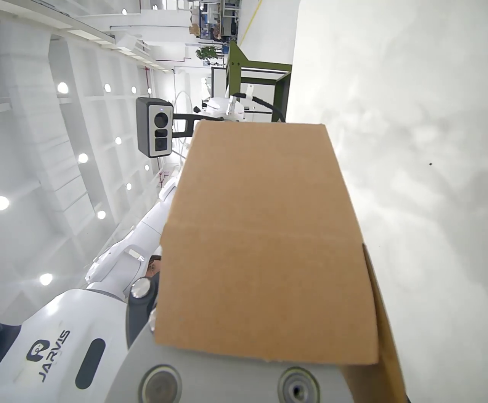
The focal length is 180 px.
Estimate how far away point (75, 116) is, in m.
3.539
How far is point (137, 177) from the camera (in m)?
5.574
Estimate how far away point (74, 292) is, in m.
0.337
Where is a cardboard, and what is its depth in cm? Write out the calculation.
Location: (268, 272)
Edge pixels: (163, 256), (370, 265)
Span in the image = sqrt((370 - 163)^2 + (265 - 256)^2) = 207 px
True span ≈ 7.2 cm
Distance = focal length * true span / span in the image = 180 * 7.2 / 207 = 6.3 cm
